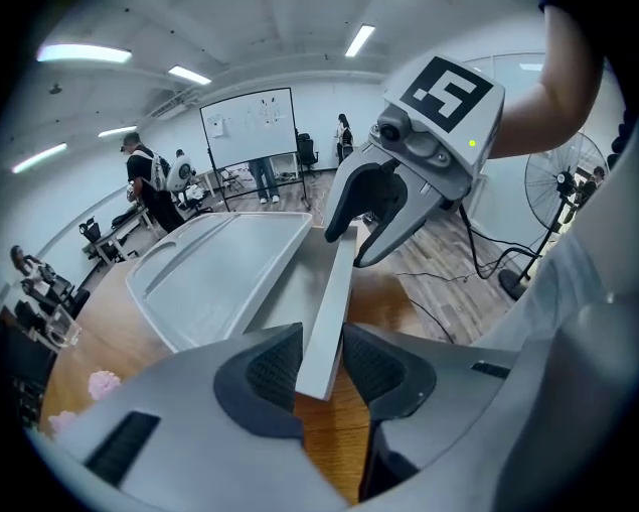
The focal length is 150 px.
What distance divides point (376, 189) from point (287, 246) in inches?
4.68

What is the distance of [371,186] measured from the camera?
0.156m

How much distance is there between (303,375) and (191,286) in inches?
5.02

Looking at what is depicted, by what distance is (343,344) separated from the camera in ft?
0.305

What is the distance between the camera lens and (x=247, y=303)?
9.5 cm

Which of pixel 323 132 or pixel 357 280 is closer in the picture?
pixel 357 280

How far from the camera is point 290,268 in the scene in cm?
21.5

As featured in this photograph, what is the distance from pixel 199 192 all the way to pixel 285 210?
6.103 ft

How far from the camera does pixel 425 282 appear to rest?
1089mm

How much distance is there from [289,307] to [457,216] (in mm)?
2905

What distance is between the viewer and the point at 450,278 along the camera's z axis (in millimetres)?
1075

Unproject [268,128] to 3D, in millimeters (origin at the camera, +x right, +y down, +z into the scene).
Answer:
(-700, -1733, 1636)

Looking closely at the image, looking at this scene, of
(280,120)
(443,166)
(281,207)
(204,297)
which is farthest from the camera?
(281,207)

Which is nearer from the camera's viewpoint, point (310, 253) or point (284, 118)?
point (310, 253)

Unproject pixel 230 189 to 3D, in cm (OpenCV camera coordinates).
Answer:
(-252.5, -187.5, 375.8)

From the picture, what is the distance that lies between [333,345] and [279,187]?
12.902ft

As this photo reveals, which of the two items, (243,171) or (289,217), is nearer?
(289,217)

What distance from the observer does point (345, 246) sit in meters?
0.154

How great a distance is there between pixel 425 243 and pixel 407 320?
1678 millimetres

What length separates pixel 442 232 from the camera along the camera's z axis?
62.62 inches

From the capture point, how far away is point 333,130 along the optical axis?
3.607 m

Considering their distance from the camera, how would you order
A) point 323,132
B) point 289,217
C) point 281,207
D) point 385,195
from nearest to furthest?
point 385,195 → point 289,217 → point 281,207 → point 323,132

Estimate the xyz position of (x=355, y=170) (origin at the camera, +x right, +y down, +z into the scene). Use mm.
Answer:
(37, -87, 141)
